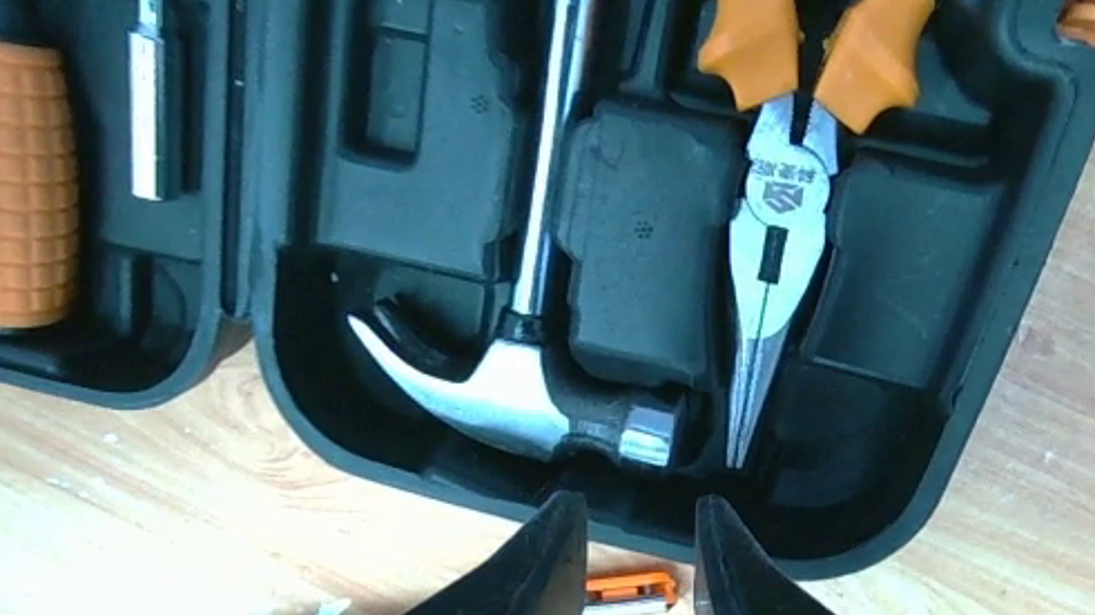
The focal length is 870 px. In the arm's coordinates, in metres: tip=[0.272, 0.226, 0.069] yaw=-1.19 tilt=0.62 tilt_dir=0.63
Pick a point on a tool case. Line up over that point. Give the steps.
Tool case: pixel (362, 18)
Where the gripper would land: (670, 459)
Gap right in the image ≈ -0.060 m
Gap up in the image ≈ 0.085 m
Image right, in the arm's axes = (cos(yaw), sin(yaw)) = (cos(-1.19), sin(-1.19)) = (0.372, -0.928)
Image up, in the arm's axes = (-sin(yaw), cos(yaw)) = (0.928, 0.372)
Move = gap right · image right + gap up · image up = -0.060 · (0.372, -0.928) + 0.085 · (0.928, 0.372) = (0.057, 0.087) m
Target = tip + move = (0.272, 0.226) + (0.057, 0.087) = (0.329, 0.313) m
Distance to move = √(0.057² + 0.087²) = 0.104 m
Lined up already (within 0.02 m)? 0.104 ≥ 0.02, so no
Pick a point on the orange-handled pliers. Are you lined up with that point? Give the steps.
Orange-handled pliers: pixel (754, 43)
Where the gripper would land: (670, 459)
Gap right in the image ≈ 0.015 m
Gap up in the image ≈ 0.079 m
Image right, in the arm's axes = (cos(yaw), sin(yaw)) = (cos(-1.19), sin(-1.19)) = (0.372, -0.928)
Image up, in the arm's axes = (-sin(yaw), cos(yaw)) = (0.928, 0.372)
Move = gap right · image right + gap up · image up = 0.015 · (0.372, -0.928) + 0.079 · (0.928, 0.372) = (0.079, 0.015) m
Target = tip + move = (0.272, 0.226) + (0.079, 0.015) = (0.351, 0.241) m
Distance to move = √(0.079² + 0.015²) = 0.080 m
Lined up (within 0.02 m)? 0.080 ≥ 0.02, so no
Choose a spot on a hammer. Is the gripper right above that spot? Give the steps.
Hammer: pixel (527, 399)
Where the gripper would land: (670, 459)
Gap right in the image ≈ -0.030 m
Gap up in the image ≈ 0.011 m
Image right, in the arm's axes = (cos(yaw), sin(yaw)) = (cos(-1.19), sin(-1.19)) = (0.372, -0.928)
Image up, in the arm's axes = (-sin(yaw), cos(yaw)) = (0.928, 0.372)
Move = gap right · image right + gap up · image up = -0.030 · (0.372, -0.928) + 0.011 · (0.928, 0.372) = (-0.001, 0.032) m
Target = tip + move = (0.272, 0.226) + (-0.001, 0.032) = (0.271, 0.258) m
Distance to move = √((-0.001)² + 0.032²) = 0.032 m
Lined up (within 0.02 m)? 0.032 ≥ 0.02, so no
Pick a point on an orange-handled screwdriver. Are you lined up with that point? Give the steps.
Orange-handled screwdriver: pixel (21, 119)
Where the gripper would land: (670, 459)
Gap right in the image ≈ -0.139 m
Gap up in the image ≈ 0.067 m
Image right, in the arm's axes = (cos(yaw), sin(yaw)) = (cos(-1.19), sin(-1.19)) = (0.372, -0.928)
Image up, in the arm's axes = (-sin(yaw), cos(yaw)) = (0.928, 0.372)
Move = gap right · image right + gap up · image up = -0.139 · (0.372, -0.928) + 0.067 · (0.928, 0.372) = (0.010, 0.154) m
Target = tip + move = (0.272, 0.226) + (0.010, 0.154) = (0.282, 0.380) m
Distance to move = √(0.010² + 0.154²) = 0.154 m
Lined up (within 0.02 m)? 0.154 ≥ 0.02, so no
